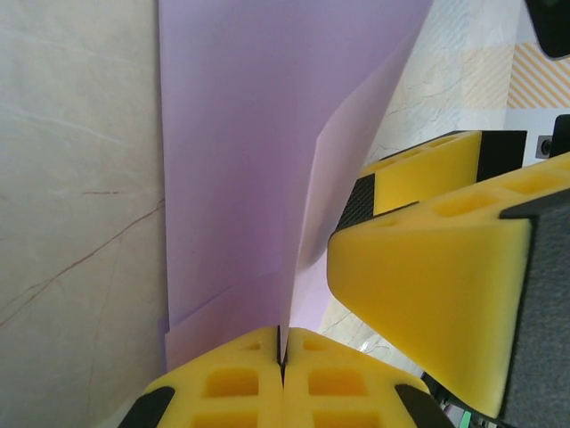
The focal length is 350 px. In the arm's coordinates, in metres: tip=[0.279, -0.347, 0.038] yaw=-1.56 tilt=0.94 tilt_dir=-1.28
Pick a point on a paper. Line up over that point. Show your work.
Paper: at (232, 134)
Going straight down, the gripper lands at: (230, 324)
Offset right in the image ≈ 0.003 m
Offset up in the image ≈ 0.055 m
Image right, in the arm's axes = (cos(yaw), sin(yaw)) = (cos(-1.56), sin(-1.56)) = (0.011, -1.000)
Image up, in the arm's axes = (-sin(yaw), cos(yaw)) = (1.000, 0.011)
Move = offset right · image right + offset up · image up = 0.003 · (0.011, -1.000) + 0.055 · (1.000, 0.011) = (0.055, -0.002) m
Goal = tip + move = (0.279, -0.347) + (0.055, -0.002) = (0.334, -0.349) m
Distance to move = √(0.055² + (-0.002)²) = 0.055 m
Lined up already (within 0.02 m)? 0.055 ≥ 0.02, so no
